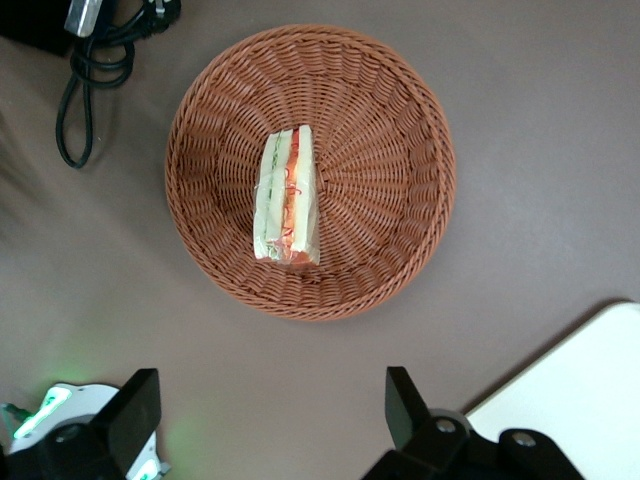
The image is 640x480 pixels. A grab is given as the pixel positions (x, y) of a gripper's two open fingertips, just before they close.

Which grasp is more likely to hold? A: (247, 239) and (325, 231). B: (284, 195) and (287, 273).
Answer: A

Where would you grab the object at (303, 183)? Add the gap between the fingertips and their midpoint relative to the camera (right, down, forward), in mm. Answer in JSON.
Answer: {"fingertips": [[244, 229], [326, 216]], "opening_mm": 78, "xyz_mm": [-34, -20, 353]}

